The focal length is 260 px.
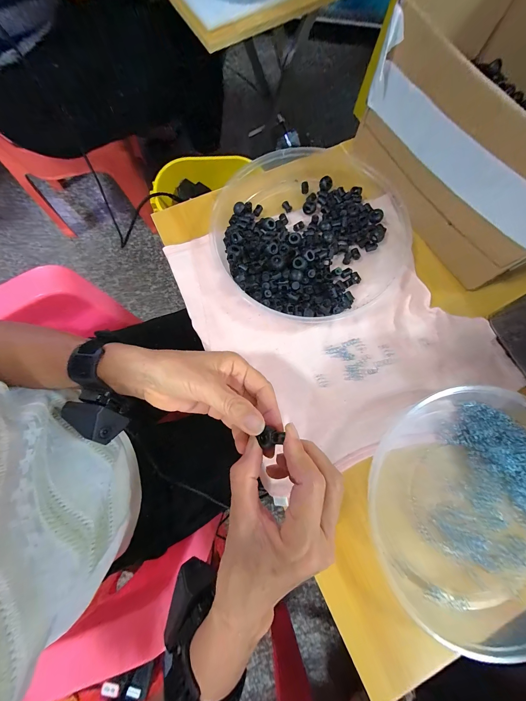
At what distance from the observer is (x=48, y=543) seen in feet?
0.674

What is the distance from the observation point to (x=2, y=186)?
92.1 cm

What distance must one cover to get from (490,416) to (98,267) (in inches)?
42.85

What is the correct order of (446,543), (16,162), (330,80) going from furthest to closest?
1. (330,80)
2. (16,162)
3. (446,543)

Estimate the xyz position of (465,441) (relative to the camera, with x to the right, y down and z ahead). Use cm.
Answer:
(22.3, 10.0, 28.1)

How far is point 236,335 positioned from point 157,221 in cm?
19.9

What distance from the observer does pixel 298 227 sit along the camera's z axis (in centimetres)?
34.2

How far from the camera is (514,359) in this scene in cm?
30.8

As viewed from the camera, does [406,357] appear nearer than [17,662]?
No

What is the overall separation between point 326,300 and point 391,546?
26.7 centimetres

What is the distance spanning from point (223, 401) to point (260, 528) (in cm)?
9.1

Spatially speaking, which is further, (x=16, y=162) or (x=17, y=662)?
(x=16, y=162)

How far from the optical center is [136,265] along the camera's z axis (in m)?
0.896

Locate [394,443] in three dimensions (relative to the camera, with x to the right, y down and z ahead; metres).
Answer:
(0.147, 0.104, 0.286)

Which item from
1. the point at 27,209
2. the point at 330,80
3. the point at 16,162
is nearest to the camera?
the point at 16,162

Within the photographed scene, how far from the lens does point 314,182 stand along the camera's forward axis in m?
0.359

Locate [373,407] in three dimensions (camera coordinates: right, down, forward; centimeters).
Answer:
(12.8, 6.6, 29.5)

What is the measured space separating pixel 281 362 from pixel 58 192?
45.88 inches

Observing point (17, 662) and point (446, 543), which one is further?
point (446, 543)

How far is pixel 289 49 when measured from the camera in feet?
2.155

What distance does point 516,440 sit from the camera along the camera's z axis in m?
0.276

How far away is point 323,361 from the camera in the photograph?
1.008ft

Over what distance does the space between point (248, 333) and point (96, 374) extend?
0.162 metres
